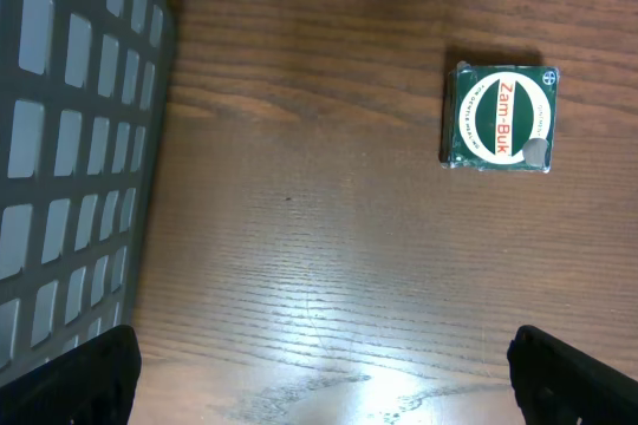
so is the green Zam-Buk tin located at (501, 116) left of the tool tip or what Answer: No.
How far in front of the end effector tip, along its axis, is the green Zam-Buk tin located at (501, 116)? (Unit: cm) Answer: 16.5 centimeters.
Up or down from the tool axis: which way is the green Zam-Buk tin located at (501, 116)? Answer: Up.
